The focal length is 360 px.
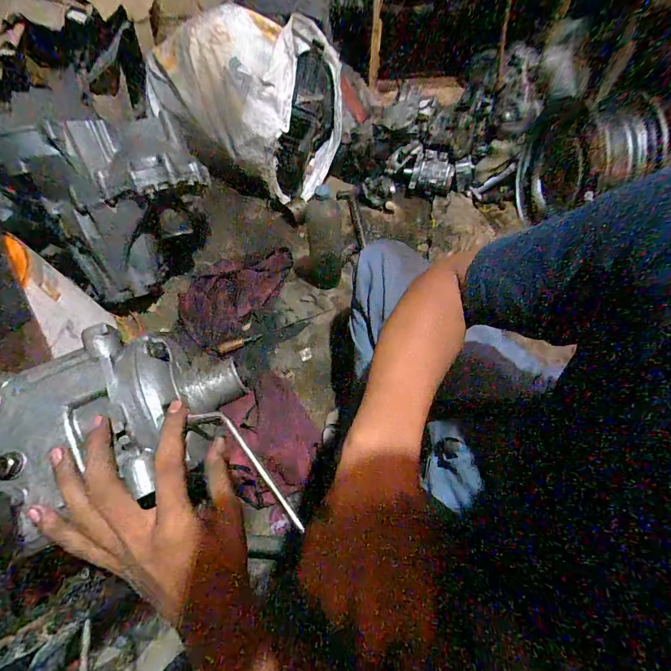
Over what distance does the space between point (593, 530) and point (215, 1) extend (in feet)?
5.05

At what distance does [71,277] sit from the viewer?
34.29 inches

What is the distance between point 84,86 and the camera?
1.04 meters

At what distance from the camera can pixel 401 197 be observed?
1.11 meters

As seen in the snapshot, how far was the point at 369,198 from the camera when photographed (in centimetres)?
109.2

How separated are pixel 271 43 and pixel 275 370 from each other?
0.93 metres

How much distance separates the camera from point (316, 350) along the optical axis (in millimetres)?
938

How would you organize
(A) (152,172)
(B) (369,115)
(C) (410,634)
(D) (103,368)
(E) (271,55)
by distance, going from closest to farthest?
(D) (103,368) < (C) (410,634) < (A) (152,172) < (E) (271,55) < (B) (369,115)

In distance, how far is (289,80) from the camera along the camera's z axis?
3.307 ft

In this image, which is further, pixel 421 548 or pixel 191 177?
pixel 191 177

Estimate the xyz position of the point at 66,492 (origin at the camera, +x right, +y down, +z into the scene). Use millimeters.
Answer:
(-181, 106, 240)

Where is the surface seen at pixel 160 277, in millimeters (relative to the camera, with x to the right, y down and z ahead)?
(-465, -153, 949)

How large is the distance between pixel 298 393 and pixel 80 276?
0.61 m

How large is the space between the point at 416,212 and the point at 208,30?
2.504 feet

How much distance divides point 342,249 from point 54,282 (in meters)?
0.70

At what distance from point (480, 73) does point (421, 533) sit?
120.6cm

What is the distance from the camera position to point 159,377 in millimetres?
294

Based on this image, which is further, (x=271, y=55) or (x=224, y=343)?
(x=271, y=55)

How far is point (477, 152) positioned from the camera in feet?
3.63

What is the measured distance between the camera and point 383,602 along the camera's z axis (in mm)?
359

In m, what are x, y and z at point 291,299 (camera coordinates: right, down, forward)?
(-0.123, -0.101, 1.002)

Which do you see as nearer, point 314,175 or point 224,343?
point 224,343

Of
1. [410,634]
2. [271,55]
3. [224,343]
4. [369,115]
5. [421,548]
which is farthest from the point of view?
[369,115]
